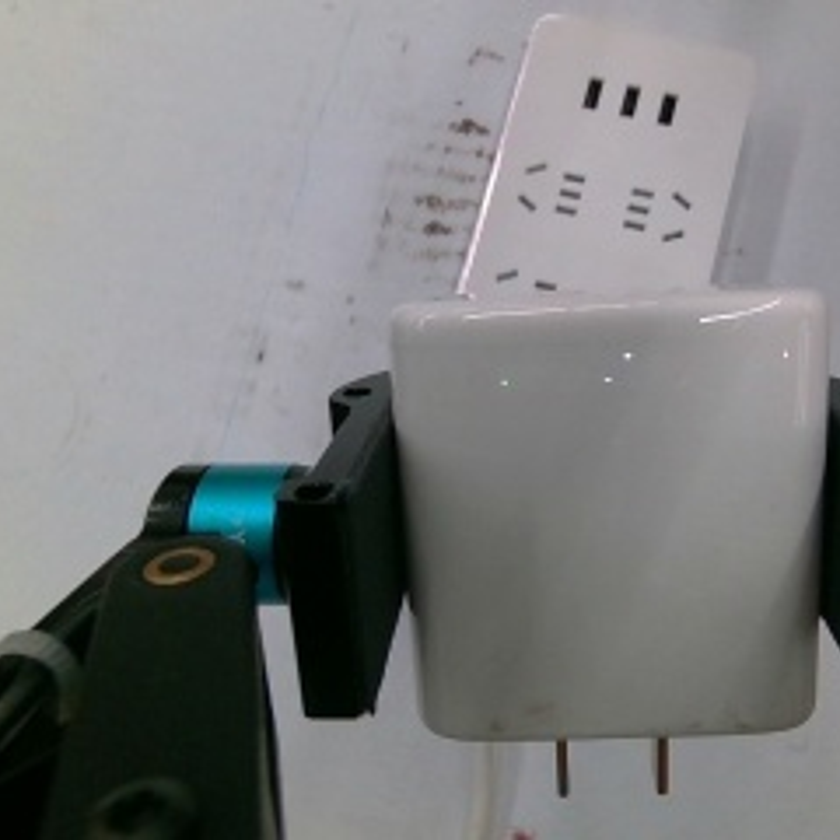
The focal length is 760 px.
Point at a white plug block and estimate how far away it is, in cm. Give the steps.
Location: (621, 138)
Edge pixels: (499, 151), (725, 201)
Span in the image = √((725 − 499)² + (201 − 151)²) = 231 px
Real span ≈ 8.4 cm
Depth = focal length × real span ÷ span in the image = 760 × 8.4 ÷ 231 = 27.6 cm
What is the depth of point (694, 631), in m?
0.079
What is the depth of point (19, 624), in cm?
28.7
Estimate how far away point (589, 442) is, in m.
0.074
